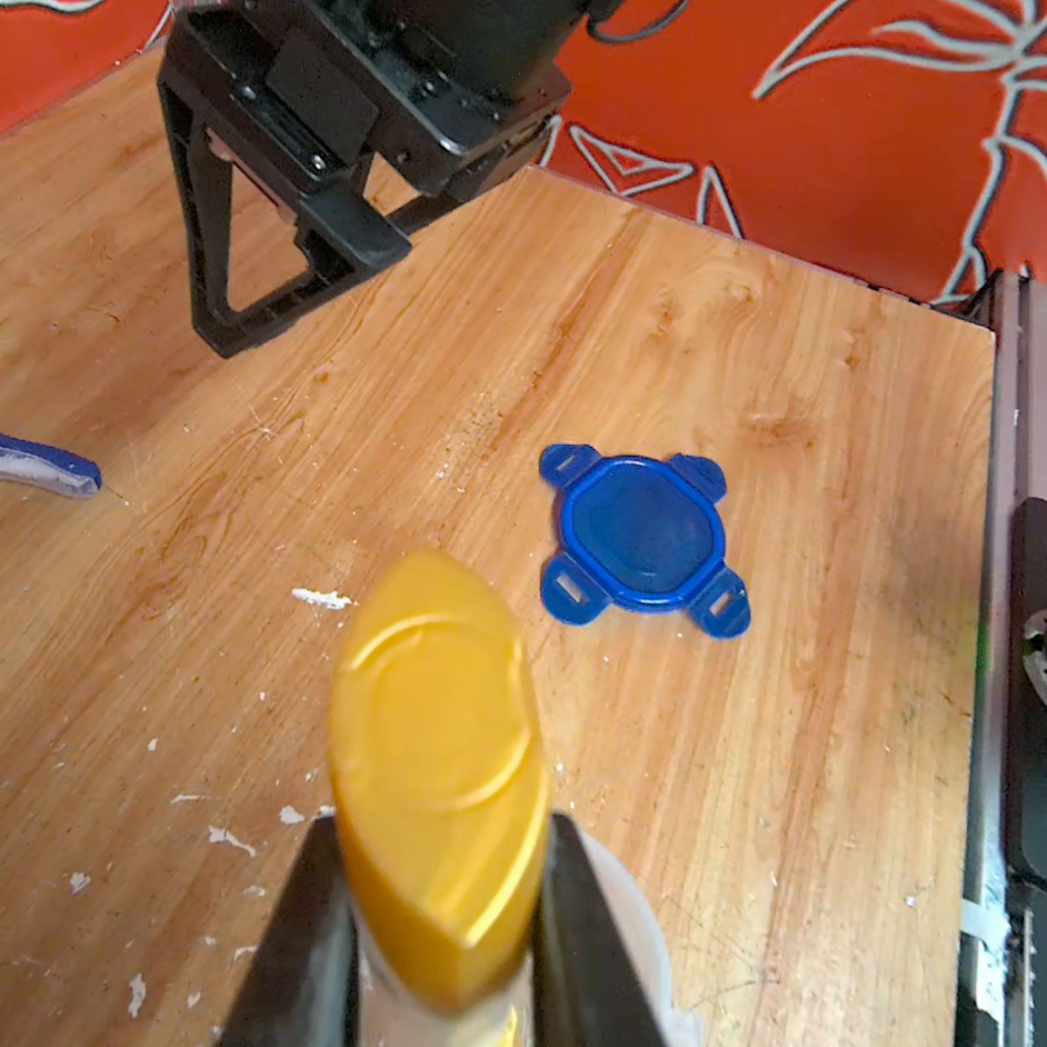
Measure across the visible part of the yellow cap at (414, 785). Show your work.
Physical span ~ 2.3 cm
Edges: (336, 797), (544, 766)
Apparent span = sqrt((544 - 336)**2 + (797 - 766)**2) = 210 px
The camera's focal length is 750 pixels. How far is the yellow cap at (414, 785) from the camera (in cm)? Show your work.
Distance from the camera = focal length * physical span / apparent span = 750 * 2.3 / 210 = 8.2 cm
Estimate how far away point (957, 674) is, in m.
0.36
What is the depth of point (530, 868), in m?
0.08
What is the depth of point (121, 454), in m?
0.41
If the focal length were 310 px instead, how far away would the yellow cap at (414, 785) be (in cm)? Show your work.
Distance from the camera = focal length * physical span / apparent span = 310 * 2.3 / 210 = 3.4 cm
